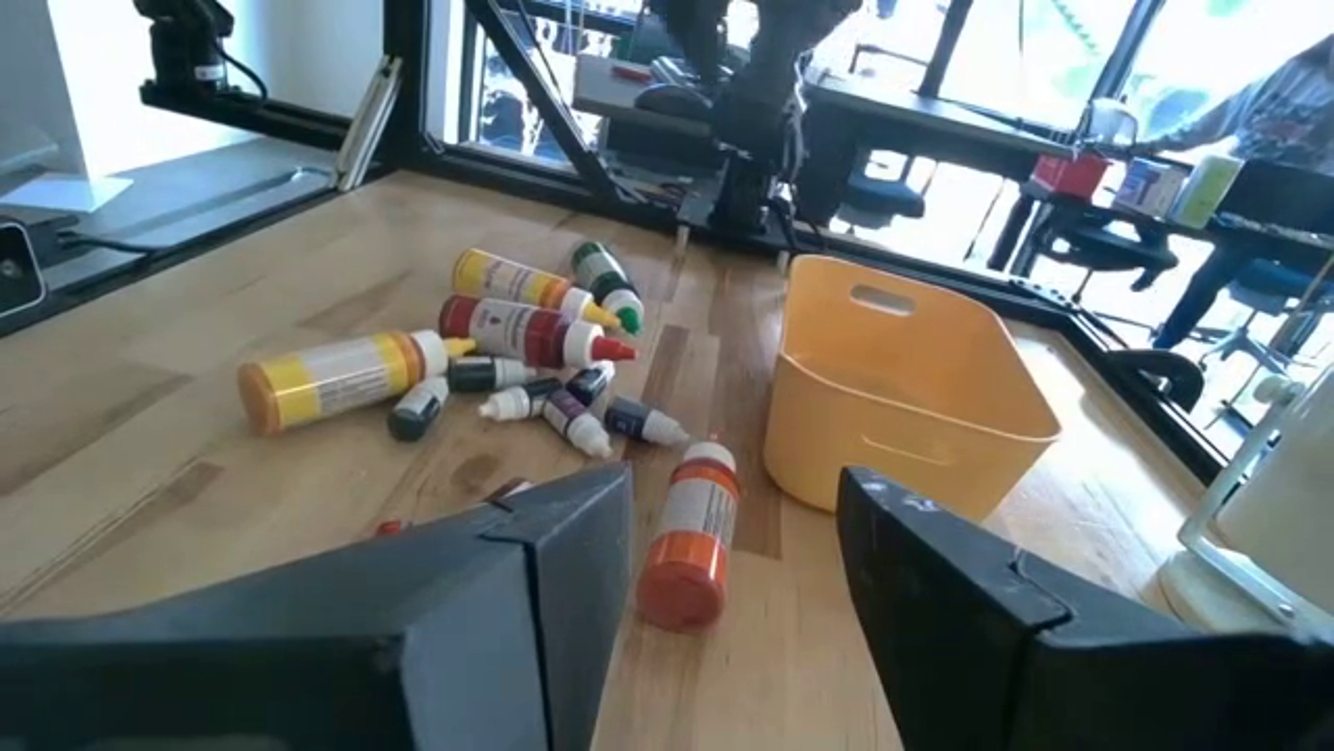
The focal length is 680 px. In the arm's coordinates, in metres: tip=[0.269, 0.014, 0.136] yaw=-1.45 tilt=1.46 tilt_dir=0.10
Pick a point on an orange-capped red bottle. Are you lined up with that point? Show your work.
Orange-capped red bottle: at (682, 580)
Spot straight below the gripper: below the image
Offset right in the image ≈ 0.016 m
Offset up in the image ≈ 0.106 m
Image right, in the arm's axes = (cos(yaw), sin(yaw)) = (cos(-1.45), sin(-1.45)) = (0.121, -0.993)
Image up, in the arm's axes = (-sin(yaw), cos(yaw)) = (0.993, 0.121)
Move = offset right * image right + offset up * image up = 0.016 * (0.121, -0.993) + 0.106 * (0.993, 0.121) = (0.107, -0.003) m
New position = tip + move = (0.269, 0.014) + (0.107, -0.003) = (0.376, 0.011) m
Length of the move = sqrt(0.107^2 + (-0.003)^2) = 0.107 m
Lined up (within 0.02 m)? 0.107 >= 0.02, so no
